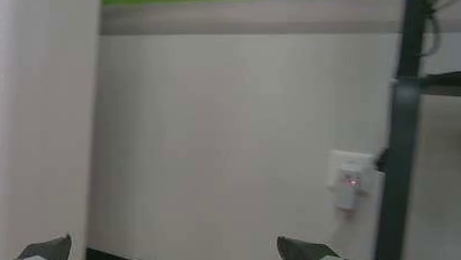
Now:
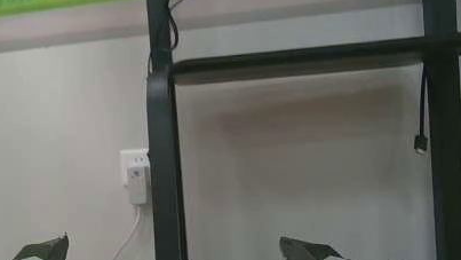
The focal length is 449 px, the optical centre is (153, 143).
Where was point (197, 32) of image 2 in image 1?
[451, 36]
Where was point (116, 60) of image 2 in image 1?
[347, 55]
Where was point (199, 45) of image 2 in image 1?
[451, 50]
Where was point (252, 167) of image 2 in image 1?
out of view
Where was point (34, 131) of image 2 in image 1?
[246, 115]
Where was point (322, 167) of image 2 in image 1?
out of view
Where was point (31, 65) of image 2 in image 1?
[255, 50]
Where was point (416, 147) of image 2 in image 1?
out of view
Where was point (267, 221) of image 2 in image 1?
out of view
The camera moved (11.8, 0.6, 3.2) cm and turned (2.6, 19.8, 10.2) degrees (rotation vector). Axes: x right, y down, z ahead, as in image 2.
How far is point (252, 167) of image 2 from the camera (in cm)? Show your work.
In image 1: out of view, so can't triangulate
Estimated depth ≈ 99.2 cm
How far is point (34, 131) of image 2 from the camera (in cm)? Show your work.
In image 1: (246, 115)
Lens distortion: small
Without the rotation = (246, 115) rotated by (-2.6, -19.8, -10.2) degrees = (85, 134)
Parallax in x = 85 − 34 = 51 px
Pixels from centre = 85 − 153 = -68 px
Depth = (focal length × move right − pixels from centre × move ahead) ÷ parallax = (449 × 11.8 − (-68) × 3.2) ÷ 51 = (5298.2 − (-217.6)) ÷ 51 = 5515.8 ÷ 51 = 108.2 cm
